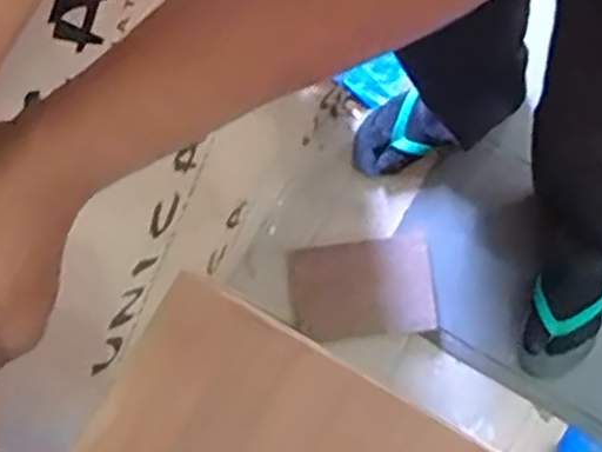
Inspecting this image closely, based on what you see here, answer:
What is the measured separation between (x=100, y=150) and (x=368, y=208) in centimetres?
90.7

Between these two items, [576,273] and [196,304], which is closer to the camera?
[196,304]

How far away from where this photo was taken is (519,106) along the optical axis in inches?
46.62

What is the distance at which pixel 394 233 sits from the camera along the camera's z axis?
1.210m

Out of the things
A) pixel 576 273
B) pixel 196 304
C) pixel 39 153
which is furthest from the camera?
pixel 576 273

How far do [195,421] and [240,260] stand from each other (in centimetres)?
86.8

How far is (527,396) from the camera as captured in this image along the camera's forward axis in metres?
1.158

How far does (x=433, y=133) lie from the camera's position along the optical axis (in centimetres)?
122.0

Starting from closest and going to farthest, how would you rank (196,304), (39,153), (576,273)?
(39,153) < (196,304) < (576,273)

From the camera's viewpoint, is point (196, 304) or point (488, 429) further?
point (488, 429)

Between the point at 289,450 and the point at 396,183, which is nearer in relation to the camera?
the point at 289,450

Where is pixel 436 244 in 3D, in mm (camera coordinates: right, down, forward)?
(207, 28, 1194)

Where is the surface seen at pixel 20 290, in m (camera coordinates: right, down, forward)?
(-0.125, 0.028, 0.352)

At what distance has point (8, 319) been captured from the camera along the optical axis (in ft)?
1.170

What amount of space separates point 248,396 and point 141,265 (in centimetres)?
47.7

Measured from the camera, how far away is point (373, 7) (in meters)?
0.314

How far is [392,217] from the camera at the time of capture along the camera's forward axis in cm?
121.5

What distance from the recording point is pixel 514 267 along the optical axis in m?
1.163

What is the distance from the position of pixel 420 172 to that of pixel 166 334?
88.9 cm

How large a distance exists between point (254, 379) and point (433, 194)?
2.890 feet

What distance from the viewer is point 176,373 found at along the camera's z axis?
0.371 m

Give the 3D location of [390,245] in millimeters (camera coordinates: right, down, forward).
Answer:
(139, 30, 1208)

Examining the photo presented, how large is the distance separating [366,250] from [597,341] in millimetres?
368
